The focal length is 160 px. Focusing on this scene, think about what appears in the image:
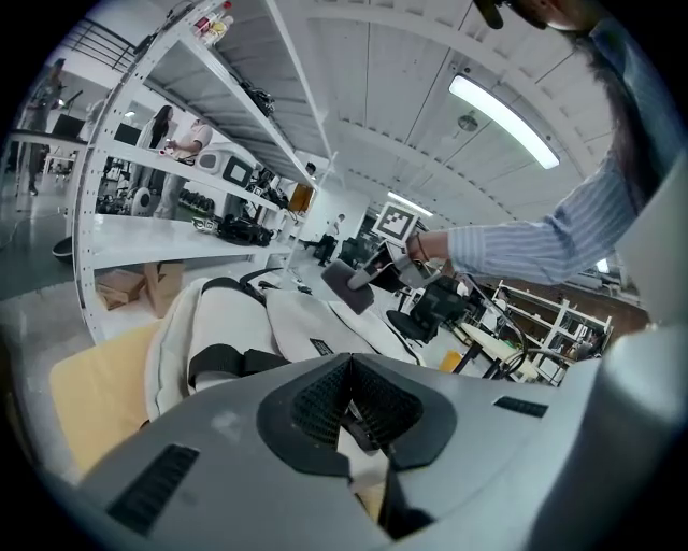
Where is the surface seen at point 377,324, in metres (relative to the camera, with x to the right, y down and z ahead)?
(0.077, 0.128, 0.408)

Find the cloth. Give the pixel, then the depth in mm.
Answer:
[306,322], 263 mm

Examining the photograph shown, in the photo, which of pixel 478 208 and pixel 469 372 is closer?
pixel 469 372

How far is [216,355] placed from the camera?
4.18 inches

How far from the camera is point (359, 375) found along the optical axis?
0.093 metres

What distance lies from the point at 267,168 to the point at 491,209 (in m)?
3.966

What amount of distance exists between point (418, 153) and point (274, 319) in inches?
126.69

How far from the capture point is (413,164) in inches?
100.20

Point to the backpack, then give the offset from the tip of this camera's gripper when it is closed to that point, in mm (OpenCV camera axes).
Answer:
(247, 324), offset (-139, 11, 79)

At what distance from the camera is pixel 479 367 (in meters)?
2.303

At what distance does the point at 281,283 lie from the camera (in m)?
2.129

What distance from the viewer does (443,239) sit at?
10.32 inches

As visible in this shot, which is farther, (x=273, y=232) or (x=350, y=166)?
(x=350, y=166)

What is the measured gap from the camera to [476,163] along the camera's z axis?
5.689ft

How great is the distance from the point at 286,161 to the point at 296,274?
2.190m

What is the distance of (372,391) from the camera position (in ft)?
0.260

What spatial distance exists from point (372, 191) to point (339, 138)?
1.931 metres

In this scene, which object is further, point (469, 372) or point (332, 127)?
point (332, 127)

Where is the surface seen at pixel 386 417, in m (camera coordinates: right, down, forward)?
(0.020, 0.073, 0.067)
